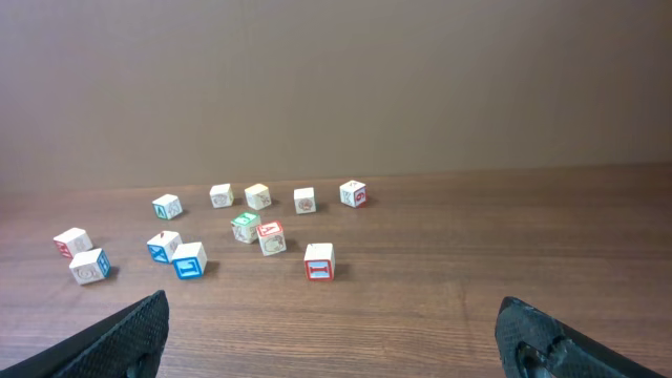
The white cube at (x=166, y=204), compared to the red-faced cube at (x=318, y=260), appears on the left side in the image.
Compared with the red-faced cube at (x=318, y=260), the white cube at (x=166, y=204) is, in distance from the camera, farther.
